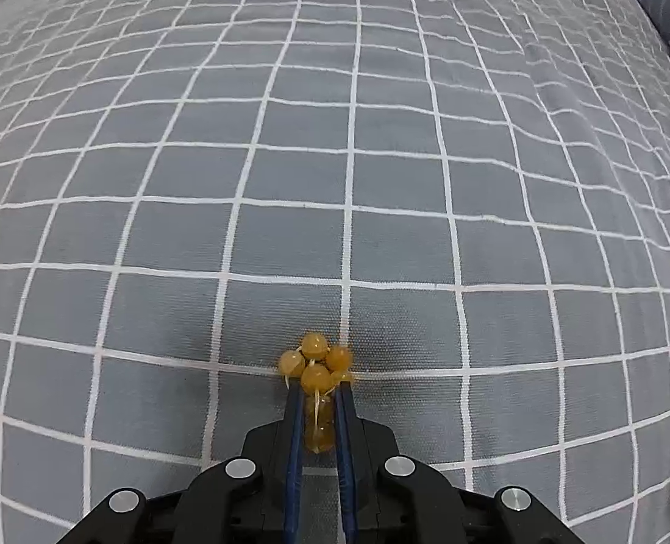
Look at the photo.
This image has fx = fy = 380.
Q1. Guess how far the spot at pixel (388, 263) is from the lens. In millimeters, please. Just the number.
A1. 159

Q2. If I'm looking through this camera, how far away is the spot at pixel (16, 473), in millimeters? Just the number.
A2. 97

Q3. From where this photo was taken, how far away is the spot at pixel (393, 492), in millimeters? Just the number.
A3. 65

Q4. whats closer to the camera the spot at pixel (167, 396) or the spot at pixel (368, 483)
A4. spot at pixel (368, 483)

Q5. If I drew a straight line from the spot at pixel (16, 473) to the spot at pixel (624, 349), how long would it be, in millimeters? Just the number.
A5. 297

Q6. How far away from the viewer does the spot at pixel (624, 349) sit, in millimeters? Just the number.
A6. 151

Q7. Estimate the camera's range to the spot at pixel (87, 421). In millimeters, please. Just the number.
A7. 115

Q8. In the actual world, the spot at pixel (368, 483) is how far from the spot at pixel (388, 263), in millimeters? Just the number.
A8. 104

